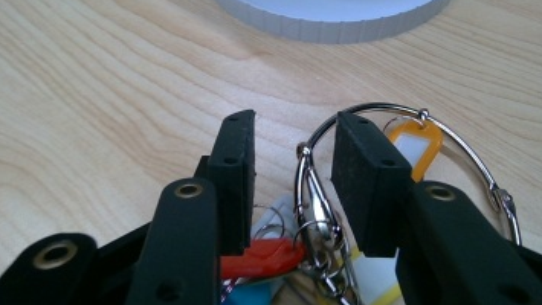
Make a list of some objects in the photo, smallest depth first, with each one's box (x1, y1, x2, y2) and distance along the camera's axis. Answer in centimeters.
- red key tag: [220, 238, 305, 279]; 11.4 cm
- metal key ring: [299, 102, 522, 246]; 13.0 cm
- metal key ring: [253, 204, 286, 239]; 13.1 cm
- yellow key tag: [389, 120, 443, 181]; 13.1 cm

